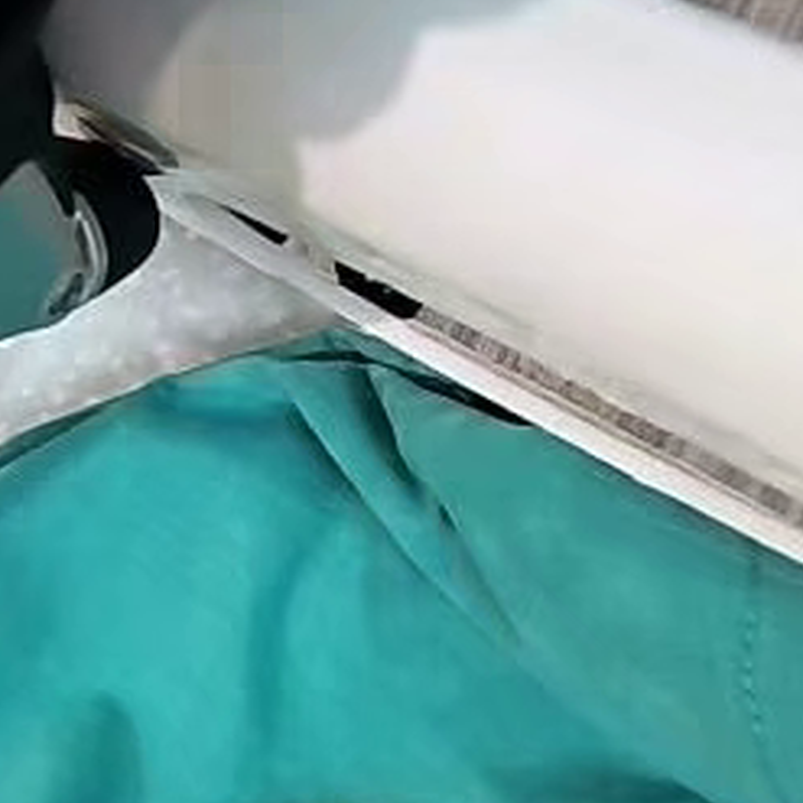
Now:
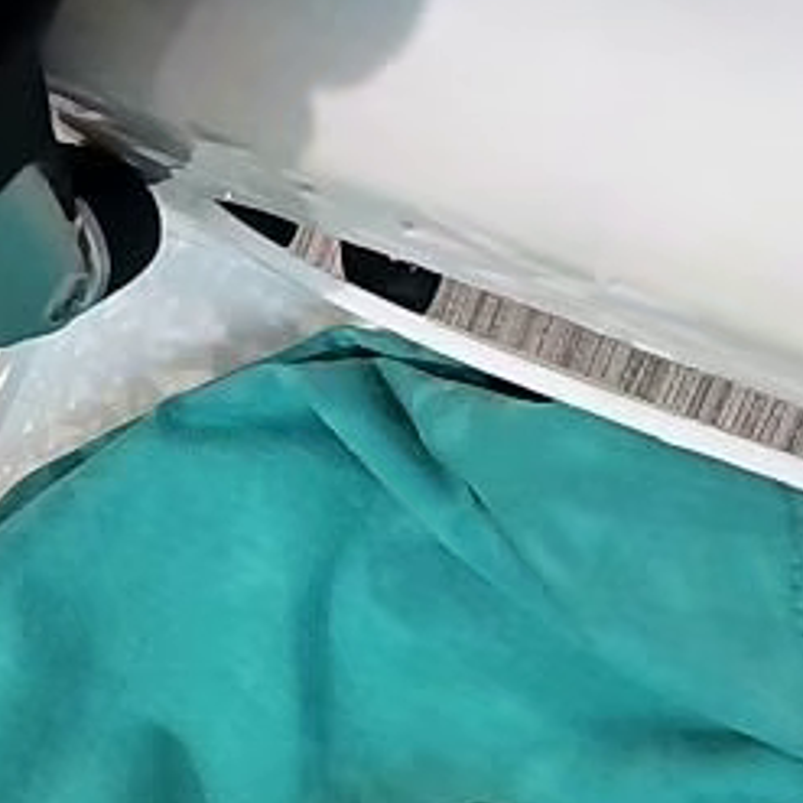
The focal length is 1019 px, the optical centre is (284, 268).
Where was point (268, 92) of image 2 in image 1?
moved
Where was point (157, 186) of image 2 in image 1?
on the gripper
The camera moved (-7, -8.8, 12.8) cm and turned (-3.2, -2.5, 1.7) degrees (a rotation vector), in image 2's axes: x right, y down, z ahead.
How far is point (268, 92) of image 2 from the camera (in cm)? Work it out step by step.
In image 1: it moved, so can't triangulate
Depth by eye ~ 8.5 cm
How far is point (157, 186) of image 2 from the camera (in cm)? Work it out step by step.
In image 1: it moves with the camera, so can't triangulate
Depth by eye ~ 12.8 cm
